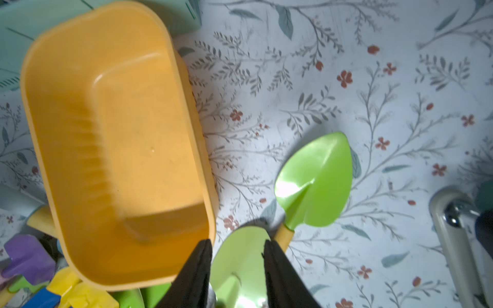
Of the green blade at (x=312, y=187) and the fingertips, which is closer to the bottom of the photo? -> The fingertips are nearer the bottom of the photo than the green blade at (x=312, y=187).
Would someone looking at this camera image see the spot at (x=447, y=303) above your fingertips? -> No.
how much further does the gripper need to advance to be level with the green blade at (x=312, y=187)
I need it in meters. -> Around 0.10 m forward.
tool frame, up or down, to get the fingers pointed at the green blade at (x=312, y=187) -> Go down.
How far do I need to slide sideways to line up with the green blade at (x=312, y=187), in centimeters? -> 8 cm right.
